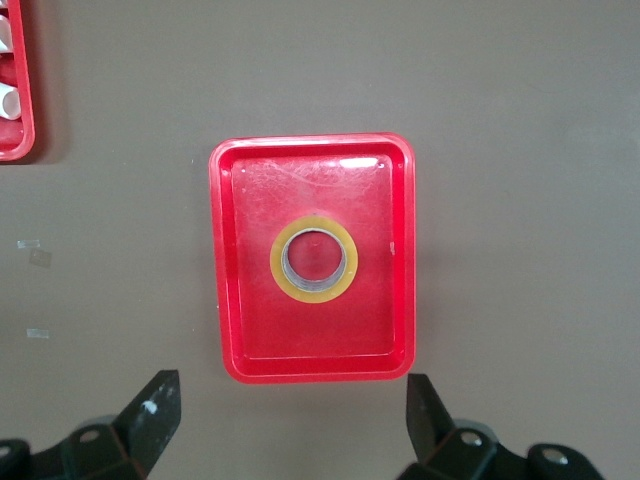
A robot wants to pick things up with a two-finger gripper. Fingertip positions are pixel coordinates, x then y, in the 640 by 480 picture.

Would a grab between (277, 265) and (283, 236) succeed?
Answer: No

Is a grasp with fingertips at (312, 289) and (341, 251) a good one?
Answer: No

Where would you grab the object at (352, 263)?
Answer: [[265, 248], [295, 253]]

